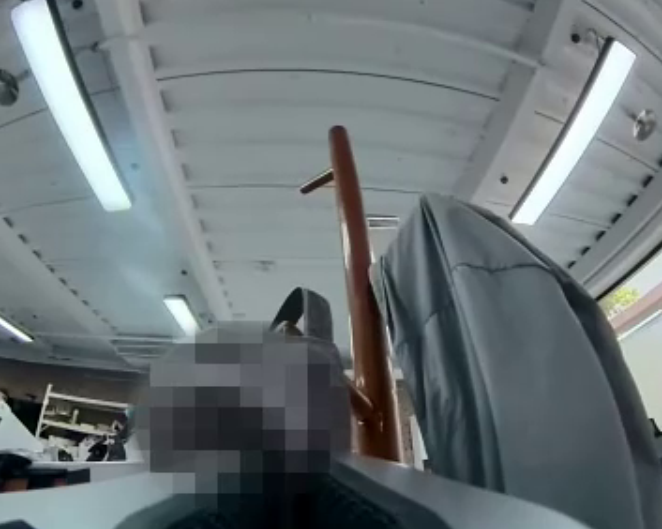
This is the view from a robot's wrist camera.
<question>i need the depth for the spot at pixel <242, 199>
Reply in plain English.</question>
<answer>The z-distance from the camera to the spot at pixel <242, 199> is 196.0 centimeters.</answer>
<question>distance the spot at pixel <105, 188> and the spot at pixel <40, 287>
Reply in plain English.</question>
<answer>The Euclidean distance from the spot at pixel <105, 188> to the spot at pixel <40, 287> measures 255.5 centimeters.</answer>
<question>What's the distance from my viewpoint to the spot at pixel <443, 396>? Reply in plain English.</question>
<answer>The spot at pixel <443, 396> sits 15.0 centimeters from the camera.</answer>
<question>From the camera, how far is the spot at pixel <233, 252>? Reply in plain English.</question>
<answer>The z-distance from the camera to the spot at pixel <233, 252> is 237.3 centimeters.</answer>
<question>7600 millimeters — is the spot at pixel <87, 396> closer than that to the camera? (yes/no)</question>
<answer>yes</answer>
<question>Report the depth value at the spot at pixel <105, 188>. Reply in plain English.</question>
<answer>The z-distance from the camera to the spot at pixel <105, 188> is 130.2 centimeters.</answer>
